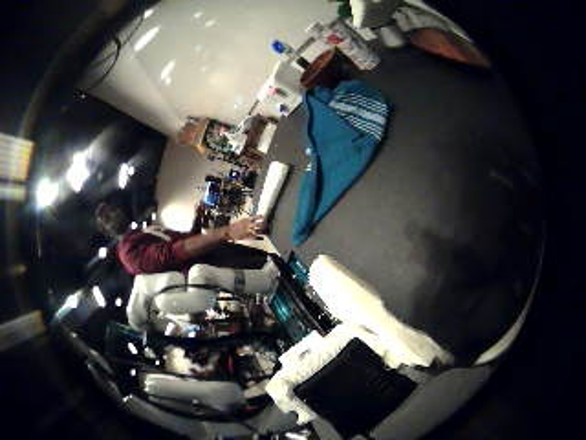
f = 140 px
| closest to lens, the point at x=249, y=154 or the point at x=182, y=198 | the point at x=249, y=154 |
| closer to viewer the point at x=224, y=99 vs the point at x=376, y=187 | the point at x=376, y=187 |
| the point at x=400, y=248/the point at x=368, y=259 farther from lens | the point at x=368, y=259 |
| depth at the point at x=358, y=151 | 0.229 m |
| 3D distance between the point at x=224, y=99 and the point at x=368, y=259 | 1.826 m |
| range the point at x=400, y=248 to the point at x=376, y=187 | 0.106 m |
